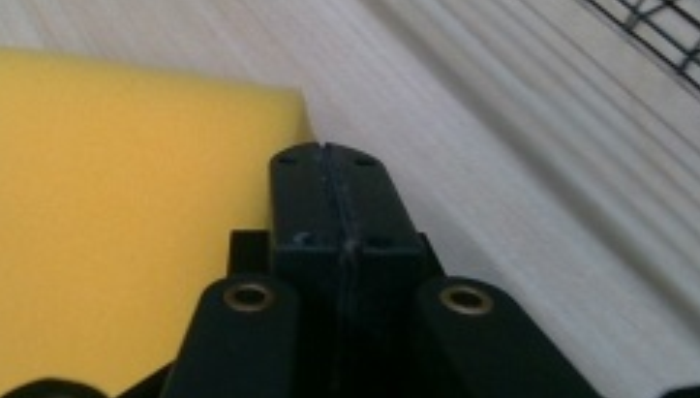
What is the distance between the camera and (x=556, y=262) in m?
0.127

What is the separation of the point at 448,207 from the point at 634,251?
3.4cm

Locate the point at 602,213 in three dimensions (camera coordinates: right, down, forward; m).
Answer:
(0.048, 0.002, 0.131)

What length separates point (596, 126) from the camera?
137 millimetres

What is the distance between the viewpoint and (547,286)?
126 millimetres

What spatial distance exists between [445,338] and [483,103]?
0.272ft

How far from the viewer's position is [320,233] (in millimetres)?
78

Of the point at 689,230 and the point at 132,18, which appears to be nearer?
the point at 689,230

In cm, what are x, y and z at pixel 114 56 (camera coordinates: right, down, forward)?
(-5.7, -3.5, 14.6)

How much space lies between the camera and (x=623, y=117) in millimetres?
137

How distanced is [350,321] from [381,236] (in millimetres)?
11

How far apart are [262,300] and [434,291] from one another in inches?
0.76

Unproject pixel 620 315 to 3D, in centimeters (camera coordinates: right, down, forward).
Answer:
(4.8, 2.1, 12.4)

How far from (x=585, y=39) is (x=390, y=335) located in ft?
0.313

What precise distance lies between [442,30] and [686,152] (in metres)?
0.055

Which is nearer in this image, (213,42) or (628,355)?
(628,355)

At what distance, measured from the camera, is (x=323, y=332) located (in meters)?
0.077

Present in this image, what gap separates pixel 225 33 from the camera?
147 millimetres

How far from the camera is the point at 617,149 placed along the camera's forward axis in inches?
5.32

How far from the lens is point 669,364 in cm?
12.1
